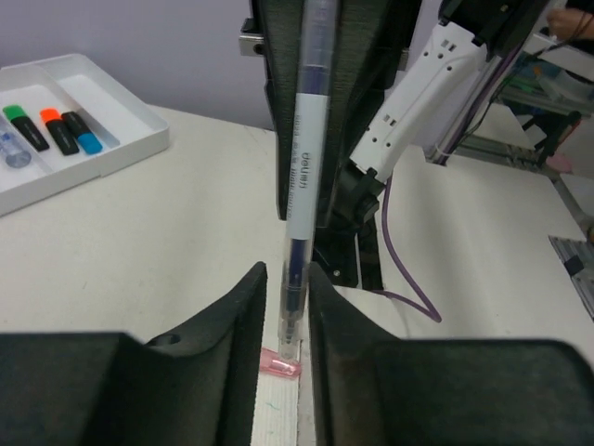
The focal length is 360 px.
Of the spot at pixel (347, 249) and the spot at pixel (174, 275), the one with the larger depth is the spot at pixel (347, 249).
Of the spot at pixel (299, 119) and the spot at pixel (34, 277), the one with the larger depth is the spot at pixel (34, 277).
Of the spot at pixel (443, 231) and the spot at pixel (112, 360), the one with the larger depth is the spot at pixel (443, 231).
